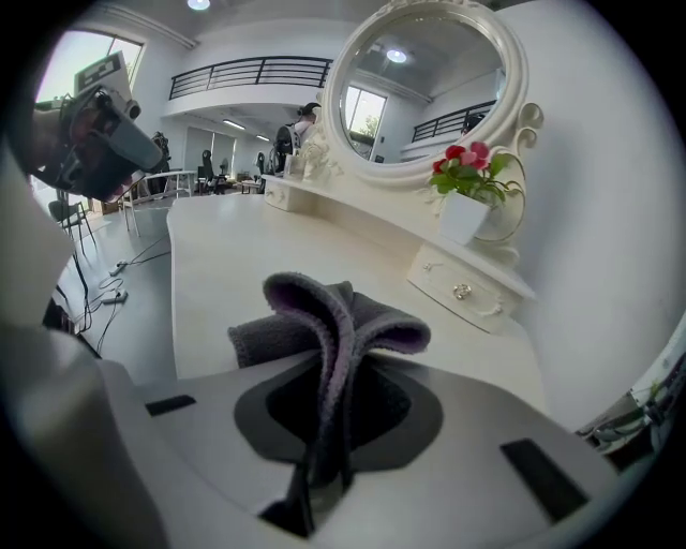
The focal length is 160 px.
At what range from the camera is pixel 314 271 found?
0.230 metres

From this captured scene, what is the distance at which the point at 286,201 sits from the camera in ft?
1.454

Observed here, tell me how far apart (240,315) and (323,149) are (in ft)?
1.740

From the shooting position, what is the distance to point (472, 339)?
0.589 feet

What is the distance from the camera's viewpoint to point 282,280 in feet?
0.268

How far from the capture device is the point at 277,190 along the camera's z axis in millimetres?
448

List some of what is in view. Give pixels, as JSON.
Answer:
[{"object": "cloth", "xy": [328, 321]}]

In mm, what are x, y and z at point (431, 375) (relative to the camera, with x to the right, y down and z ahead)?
(44, 51, 64)

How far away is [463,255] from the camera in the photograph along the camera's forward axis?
187 mm

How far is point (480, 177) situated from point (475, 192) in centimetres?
2.3

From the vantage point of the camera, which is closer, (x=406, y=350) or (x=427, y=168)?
(x=406, y=350)

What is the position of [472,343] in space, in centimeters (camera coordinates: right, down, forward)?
(17.8, 9.8, 17.3)

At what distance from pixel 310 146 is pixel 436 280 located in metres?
0.568

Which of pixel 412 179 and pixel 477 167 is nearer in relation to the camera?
pixel 477 167

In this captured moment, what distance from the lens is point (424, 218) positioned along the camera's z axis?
318 millimetres

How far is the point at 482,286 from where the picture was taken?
18.0cm

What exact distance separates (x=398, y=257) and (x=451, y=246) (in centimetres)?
15.8
